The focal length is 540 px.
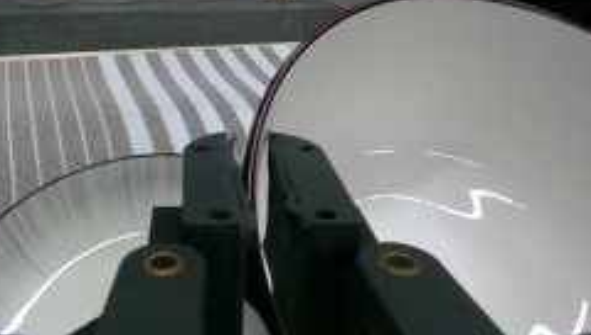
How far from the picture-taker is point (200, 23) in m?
1.59

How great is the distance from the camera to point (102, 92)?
1.065 feet

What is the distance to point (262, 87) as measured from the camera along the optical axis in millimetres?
359

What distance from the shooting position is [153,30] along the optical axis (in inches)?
59.64

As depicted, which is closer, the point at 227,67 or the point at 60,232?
the point at 60,232

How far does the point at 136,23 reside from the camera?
1514mm

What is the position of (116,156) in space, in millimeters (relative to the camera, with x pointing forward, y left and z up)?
(277, 96, 6)

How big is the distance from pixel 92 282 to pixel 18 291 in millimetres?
32

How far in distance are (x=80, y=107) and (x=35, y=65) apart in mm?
69

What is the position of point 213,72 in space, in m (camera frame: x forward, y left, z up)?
(0.372, 0.059, 0.067)

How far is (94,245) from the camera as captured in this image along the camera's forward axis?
8.94 inches

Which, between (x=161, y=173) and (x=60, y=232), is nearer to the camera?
(x=60, y=232)

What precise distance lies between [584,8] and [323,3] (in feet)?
2.47

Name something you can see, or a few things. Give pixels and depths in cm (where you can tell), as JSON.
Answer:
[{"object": "plate", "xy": [55, 252], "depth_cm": 21.5}, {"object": "bowl", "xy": [498, 203]}]

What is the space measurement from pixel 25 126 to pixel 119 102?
5.8 centimetres

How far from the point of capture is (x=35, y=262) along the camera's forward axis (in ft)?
0.68

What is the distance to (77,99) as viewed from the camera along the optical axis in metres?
0.31

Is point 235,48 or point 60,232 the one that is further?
point 235,48
